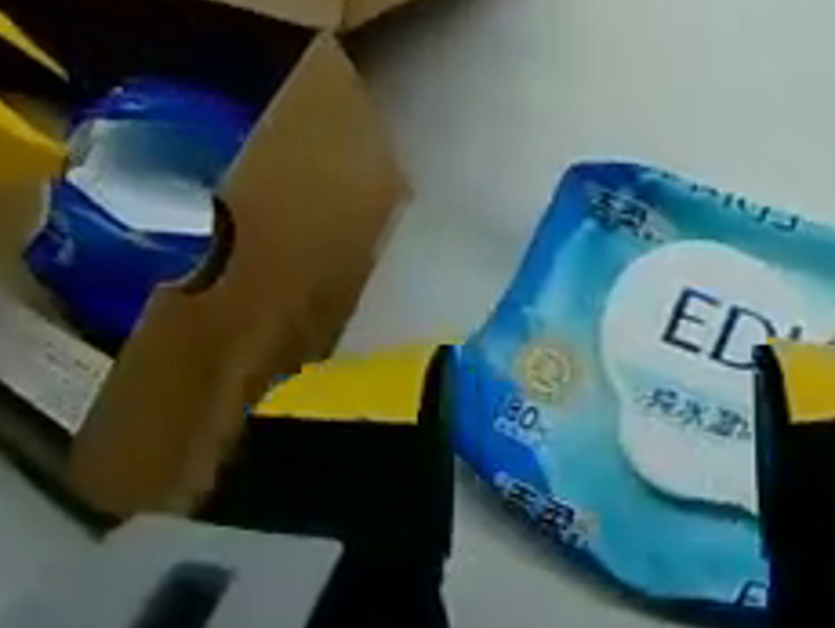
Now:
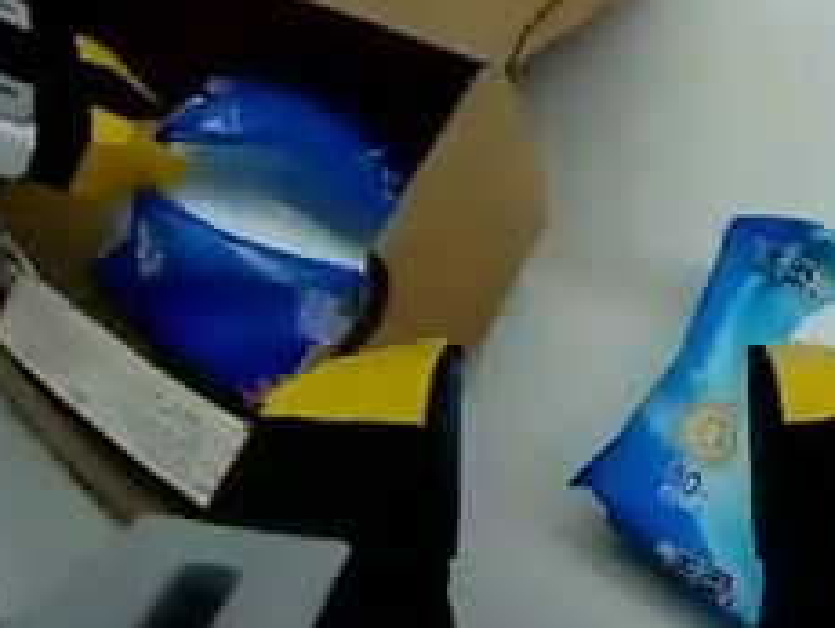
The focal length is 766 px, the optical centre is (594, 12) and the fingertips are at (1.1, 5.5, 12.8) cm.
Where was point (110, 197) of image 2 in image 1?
[25, 191]
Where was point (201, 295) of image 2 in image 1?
[109, 275]
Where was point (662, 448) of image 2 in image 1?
[497, 381]
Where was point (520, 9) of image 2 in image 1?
out of view
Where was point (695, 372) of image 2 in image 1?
[527, 308]
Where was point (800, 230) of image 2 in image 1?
[630, 173]
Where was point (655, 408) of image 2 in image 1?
[489, 342]
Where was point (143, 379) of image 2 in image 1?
[32, 331]
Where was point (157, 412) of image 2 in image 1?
[47, 359]
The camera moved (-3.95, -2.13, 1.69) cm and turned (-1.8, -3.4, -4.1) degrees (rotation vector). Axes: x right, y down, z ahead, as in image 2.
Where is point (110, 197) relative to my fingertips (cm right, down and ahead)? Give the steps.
In image 1: (25, 191)
Lens distortion: large, but it has little effect on this depth
Without the rotation = (25, 191) rotated by (1.8, 3.4, 4.1) degrees = (86, 122)
Disparity in y = 122 − 197 = -75 px
Pixels from centre = 122 − 12 = 110 px
Depth = (focal length × move down − pixels from centre × move ahead) ÷ disparity = (766 × (-2.13) − 110 × 1.69) ÷ (-75) = (-1631.58 − 185.9) ÷ (-75) = -1817.48 ÷ (-75) = 24.2 cm
Right of the camera ≈ -18.3 cm
Down from the camera ≈ 7.1 cm
Offset = (right, down, depth) − fingertips = (-18.3, 7.1, 24.2) − (1.1, 5.5, 12.8) = (-19.4, 1.6, 11.4) cm
Between the fingers? no
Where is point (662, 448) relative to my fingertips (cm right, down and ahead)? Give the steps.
In image 1: (497, 381)
Lens distortion: too large to triangulate
Estimated depth ≈ 17.3 cm
Right of the camera ≈ 1.7 cm
Down from the camera ≈ 11.2 cm
Offset = (right, down, depth) − fingertips = (1.7, 11.2, 17.3) − (1.1, 5.5, 12.8) = (0.6, 5.7, 4.5) cm
Between the fingers? no
